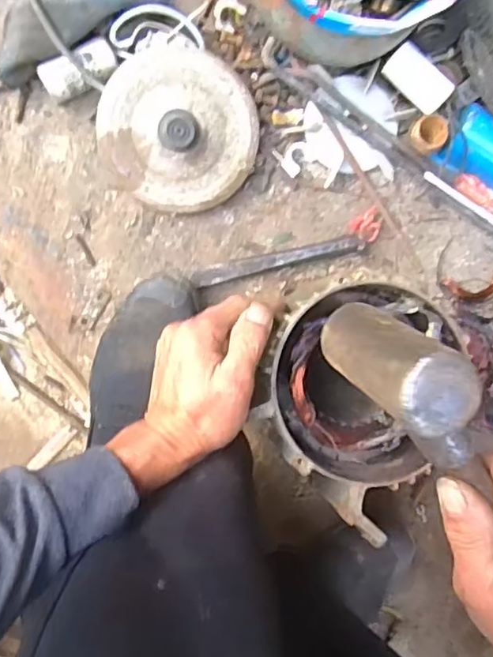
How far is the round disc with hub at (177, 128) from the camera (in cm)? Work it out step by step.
Opposite edges: (174, 42), (174, 213)
Physical size ≈ 15.7 cm
Apparent size = 213 - 42 = 171 px
Focal length ≈ 590 px
Depth = focal length × physical size / apparent size = 590 × 15.7 / 171 = 54.2 cm
